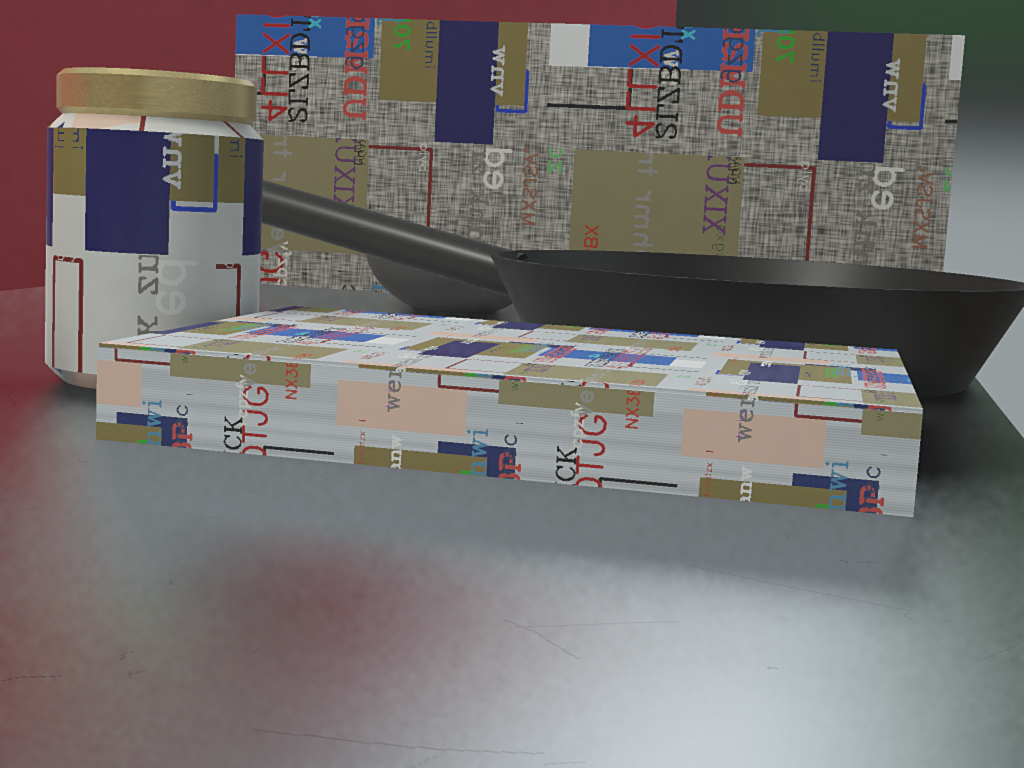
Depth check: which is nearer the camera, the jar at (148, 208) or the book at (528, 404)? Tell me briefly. Going with the book.
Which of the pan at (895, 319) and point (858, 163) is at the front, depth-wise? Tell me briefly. Pretty sure it's the pan at (895, 319).
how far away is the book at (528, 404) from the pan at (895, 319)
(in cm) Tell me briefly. ~22.6 centimetres
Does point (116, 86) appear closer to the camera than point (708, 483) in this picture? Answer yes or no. No
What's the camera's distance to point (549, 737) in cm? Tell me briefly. It's roughly 20.3 centimetres from the lens.
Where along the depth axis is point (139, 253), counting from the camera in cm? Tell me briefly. I'd say 48.1 centimetres.
